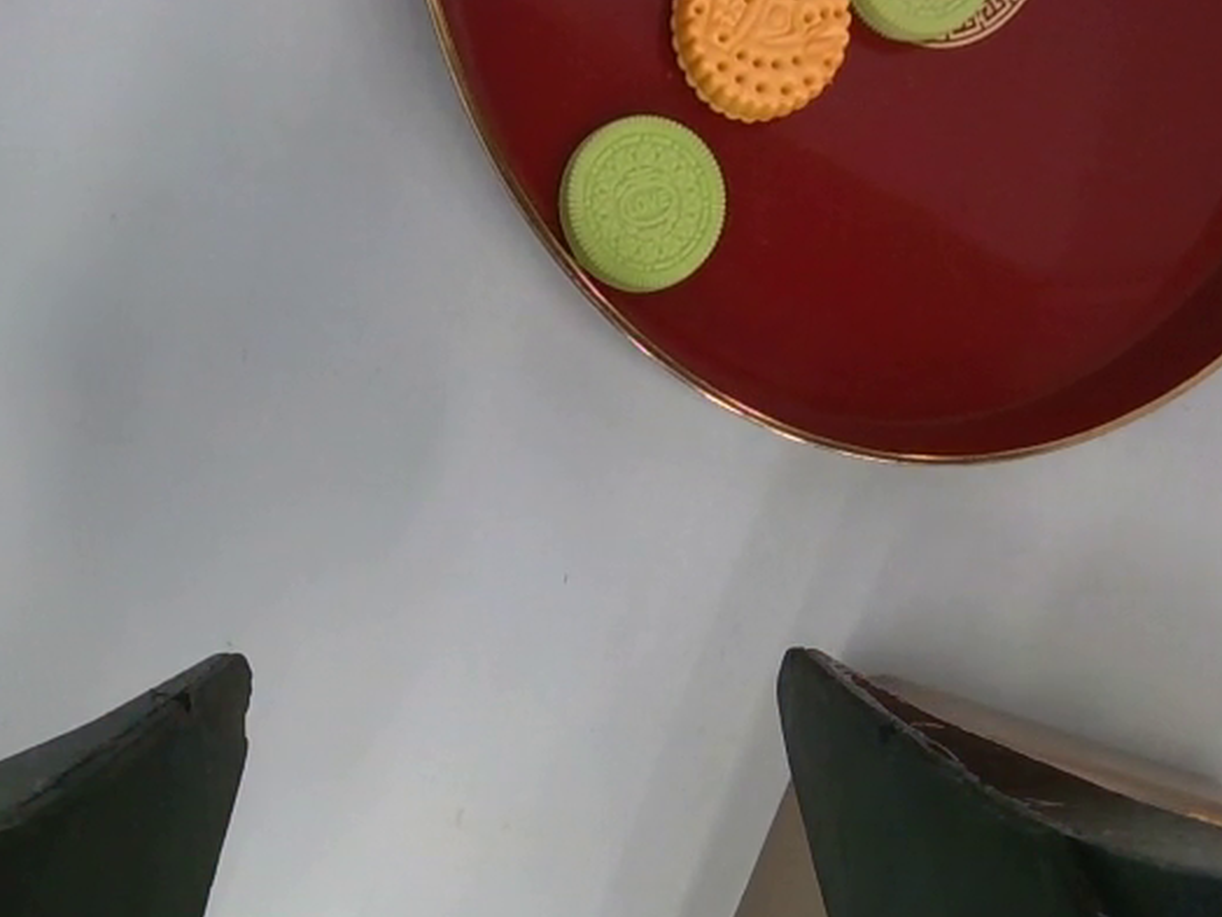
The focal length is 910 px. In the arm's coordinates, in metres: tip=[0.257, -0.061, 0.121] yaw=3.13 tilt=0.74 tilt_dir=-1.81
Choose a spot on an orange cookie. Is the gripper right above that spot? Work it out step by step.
Orange cookie: at (756, 57)
Where the gripper would land: (437, 565)
Error right in the picture ≈ 0.084 m
Error up in the picture ≈ 0.134 m
Picture right, in the arm's axes = (cos(yaw), sin(yaw)) = (cos(3.13), sin(3.13)) = (-1.000, 0.012)
Picture up, in the arm's axes = (-sin(yaw), cos(yaw)) = (-0.012, -1.000)
Move = error right · picture right + error up · picture up = 0.084 · (-1.000, 0.012) + 0.134 · (-0.012, -1.000) = (-0.086, -0.133) m
Goal = tip + move = (0.257, -0.061) + (-0.086, -0.133) = (0.171, -0.194) m
Length of the move = √((-0.086)² + (-0.133)²) = 0.158 m
Lined up (within 0.02 m)? 0.158 ≥ 0.02, so no
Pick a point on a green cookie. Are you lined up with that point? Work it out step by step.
Green cookie: at (642, 197)
Where the gripper would land: (437, 565)
Error right in the picture ≈ 0.055 m
Error up in the picture ≈ 0.099 m
Picture right, in the arm's axes = (cos(yaw), sin(yaw)) = (cos(3.13), sin(3.13)) = (-1.000, 0.012)
Picture up, in the arm's axes = (-sin(yaw), cos(yaw)) = (-0.012, -1.000)
Move = error right · picture right + error up · picture up = 0.055 · (-1.000, 0.012) + 0.099 · (-0.012, -1.000) = (-0.056, -0.098) m
Goal = tip + move = (0.257, -0.061) + (-0.056, -0.098) = (0.201, -0.159) m
Length of the move = √((-0.056)² + (-0.098)²) = 0.113 m
Lined up (within 0.02 m)? 0.113 ≥ 0.02, so no
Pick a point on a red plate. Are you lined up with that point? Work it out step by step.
Red plate: at (985, 255)
Where the gripper would land: (437, 565)
Error right in the picture ≈ 0.164 m
Error up in the picture ≈ 0.089 m
Picture right, in the arm's axes = (cos(yaw), sin(yaw)) = (cos(3.13), sin(3.13)) = (-1.000, 0.012)
Picture up, in the arm's axes = (-sin(yaw), cos(yaw)) = (-0.012, -1.000)
Move = error right · picture right + error up · picture up = 0.164 · (-1.000, 0.012) + 0.089 · (-0.012, -1.000) = (-0.165, -0.087) m
Goal = tip + move = (0.257, -0.061) + (-0.165, -0.087) = (0.092, -0.148) m
Length of the move = √((-0.165)² + (-0.087)²) = 0.187 m
Lined up (within 0.02 m)? 0.187 ≥ 0.02, so no
